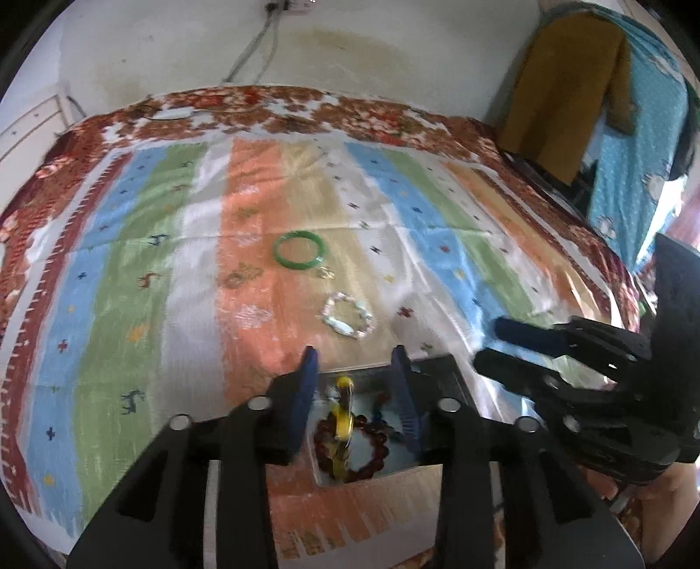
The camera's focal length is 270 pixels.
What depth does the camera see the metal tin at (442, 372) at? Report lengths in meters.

0.223 m

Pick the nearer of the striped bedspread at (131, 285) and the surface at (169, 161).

The striped bedspread at (131, 285)

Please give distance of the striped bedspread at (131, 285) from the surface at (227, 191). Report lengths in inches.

9.8 in

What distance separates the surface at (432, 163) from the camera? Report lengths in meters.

0.779 m

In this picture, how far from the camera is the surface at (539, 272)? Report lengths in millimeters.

524 mm

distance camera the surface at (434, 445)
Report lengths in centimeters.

6.6 cm

